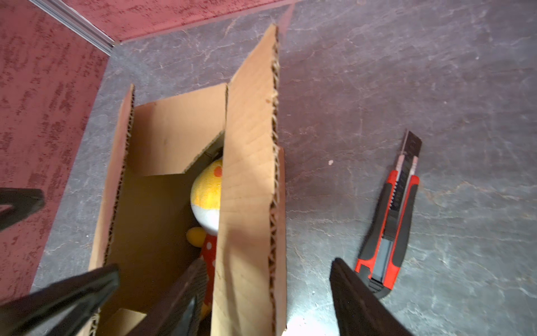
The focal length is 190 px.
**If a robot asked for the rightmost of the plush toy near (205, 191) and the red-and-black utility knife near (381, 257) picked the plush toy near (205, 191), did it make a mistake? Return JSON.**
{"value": "yes"}

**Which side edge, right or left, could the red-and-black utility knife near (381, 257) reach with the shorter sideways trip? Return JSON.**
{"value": "right"}

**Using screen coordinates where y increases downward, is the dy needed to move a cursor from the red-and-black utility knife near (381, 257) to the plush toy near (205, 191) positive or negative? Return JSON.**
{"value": "negative"}

